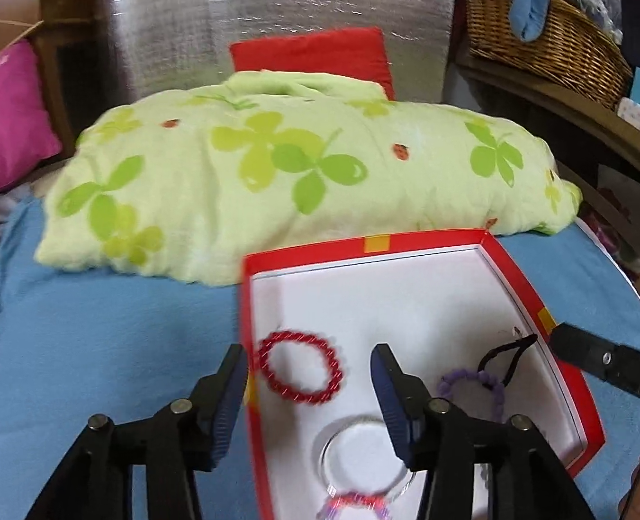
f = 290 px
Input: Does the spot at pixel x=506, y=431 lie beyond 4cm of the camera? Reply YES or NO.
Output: YES
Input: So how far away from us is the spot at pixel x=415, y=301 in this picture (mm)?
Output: 251mm
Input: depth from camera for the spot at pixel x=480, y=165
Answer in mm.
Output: 281mm
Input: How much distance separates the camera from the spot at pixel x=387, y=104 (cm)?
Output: 31.7cm
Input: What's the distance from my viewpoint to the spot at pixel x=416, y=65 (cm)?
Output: 69.0cm
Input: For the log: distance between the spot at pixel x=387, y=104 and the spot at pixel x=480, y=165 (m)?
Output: 0.133m
